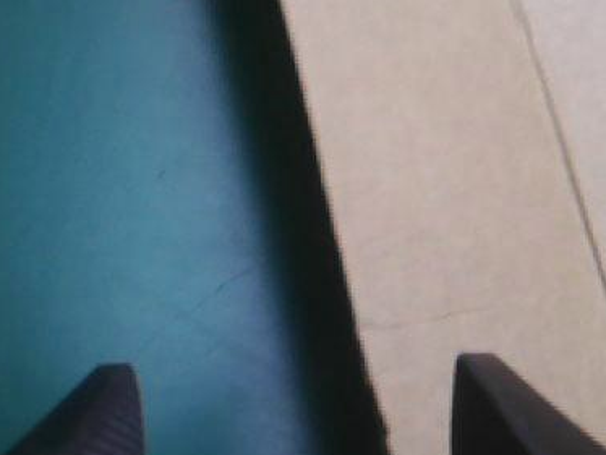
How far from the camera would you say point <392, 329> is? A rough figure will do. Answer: Approximately 22 cm.
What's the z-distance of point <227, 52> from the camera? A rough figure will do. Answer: Approximately 22 cm.
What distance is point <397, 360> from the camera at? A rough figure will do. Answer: Approximately 22 cm.
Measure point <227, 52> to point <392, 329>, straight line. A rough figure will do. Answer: Approximately 9 cm.
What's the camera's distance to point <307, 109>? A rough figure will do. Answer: Approximately 22 cm.
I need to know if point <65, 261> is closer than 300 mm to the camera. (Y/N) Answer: Y.
